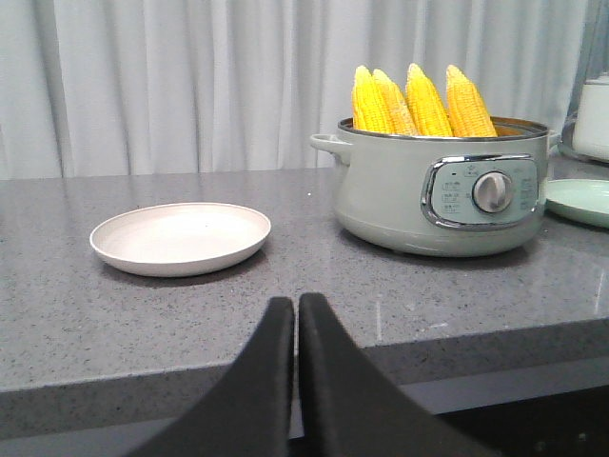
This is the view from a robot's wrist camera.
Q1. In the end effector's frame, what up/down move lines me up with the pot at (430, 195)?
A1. Go 8.6 centimetres down.

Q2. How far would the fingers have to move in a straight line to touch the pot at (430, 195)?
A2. Estimated at 36.8 centimetres.

